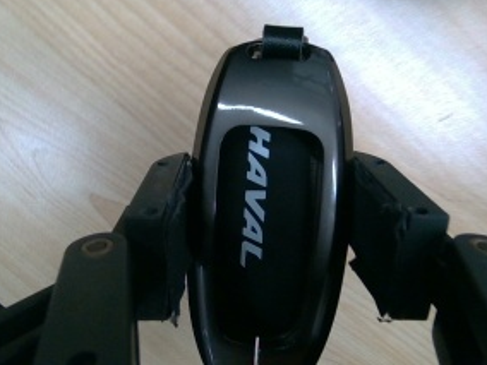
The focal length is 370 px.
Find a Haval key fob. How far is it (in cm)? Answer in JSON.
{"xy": [268, 237], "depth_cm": 8.2}
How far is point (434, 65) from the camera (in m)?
0.200
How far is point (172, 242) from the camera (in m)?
0.073
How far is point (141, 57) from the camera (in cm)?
21.2
